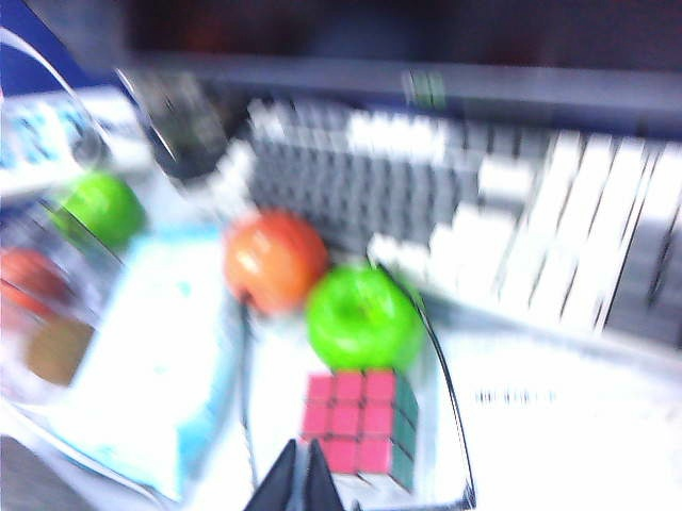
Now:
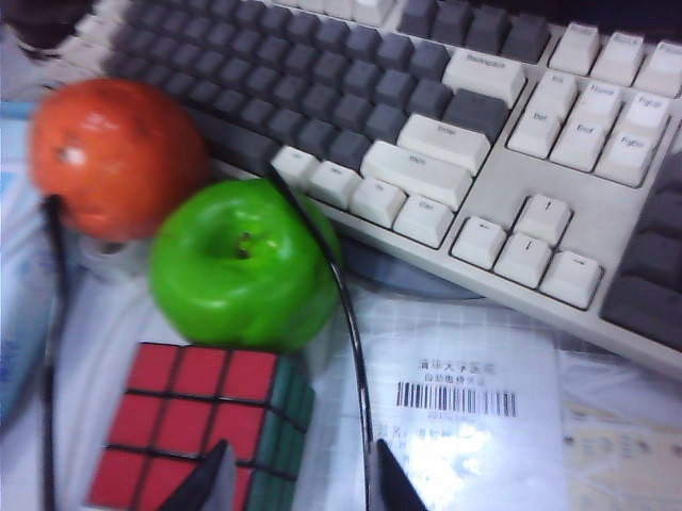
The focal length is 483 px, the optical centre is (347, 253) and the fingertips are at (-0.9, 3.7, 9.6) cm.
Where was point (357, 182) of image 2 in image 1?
[428, 259]
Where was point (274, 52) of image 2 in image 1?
[360, 176]
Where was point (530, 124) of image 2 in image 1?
[541, 206]
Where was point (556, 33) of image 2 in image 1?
[553, 138]
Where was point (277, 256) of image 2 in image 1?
[386, 313]
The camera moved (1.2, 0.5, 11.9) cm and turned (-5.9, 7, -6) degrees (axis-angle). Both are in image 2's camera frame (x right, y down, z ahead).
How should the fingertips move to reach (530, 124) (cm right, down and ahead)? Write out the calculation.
Match in image 1: (541, 206)
Lens distortion: small
With the camera's turn undone = (541, 206) rotated by (5.9, -7, 6) degrees = (484, 175)
Parallax in y = 175 − 124 = 51 px
Pixels from centre = 175 − 253 = -78 px
Depth = (focal length × move down − pixels from centre × move ahead) ÷ parallax = (483 × 0.5 − (-78) × 11.9) ÷ 51 = (241.5 − (-928.2)) ÷ 51 = 1169.7 ÷ 51 = 22.9 cm
Right of the camera = (x − centre x) × depth ÷ focal length = (530 − 347) × 22.9 ÷ 483 = 8.7 cm
Down from the camera = (y − centre y) × depth ÷ focal length = (124 − 253) × 22.9 ÷ 483 = -6.1 cm
From the fingertips = (right, down, depth) − fingertips = (8.7, -6.1, 22.9) − (-0.9, 3.7, 9.6) = (9.6, -9.8, 13.3) cm
Would closing now pinch that exact spot? no
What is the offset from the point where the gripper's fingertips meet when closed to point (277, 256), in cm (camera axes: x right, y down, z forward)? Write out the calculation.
Match in image 1: (386, 313)
Lens distortion: small
With the camera's turn undone = (386, 313) rotated by (5.9, -7, 6) degrees = (323, 264)
Parallax in x = 323 − 277 = 46 px
Pixels from centre = 323 − 347 = -24 px
Depth = (focal length × move right − pixels from centre × move ahead) ÷ parallax = (483 × 1.2 − (-24) × 11.9) ÷ 46 = (579.6 − (-285.6)) ÷ 46 = 865.2 ÷ 46 = 18.8 cm
Right of the camera = (x − centre x) × depth ÷ focal length = (277 − 347) × 18.8 ÷ 483 = -2.7 cm
Down from the camera = (y − centre y) × depth ÷ focal length = (256 − 253) × 18.8 ÷ 483 = 0.1 cm
From the fingertips = (right, down, depth) − fingertips = (-2.7, 0.1, 18.8) − (-0.9, 3.7, 9.6) = (-1.8, -3.6, 9.2) cm
Would closing now pinch that exact spot? no
